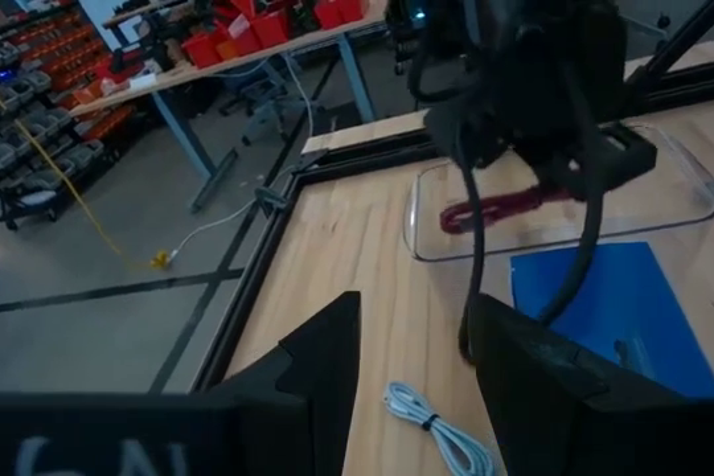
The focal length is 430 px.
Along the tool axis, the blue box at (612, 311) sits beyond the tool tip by 6.4 centimetres.
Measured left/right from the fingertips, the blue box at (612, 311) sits 8.7 centimetres right.
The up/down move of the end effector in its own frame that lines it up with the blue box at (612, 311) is 3.4 centimetres down.
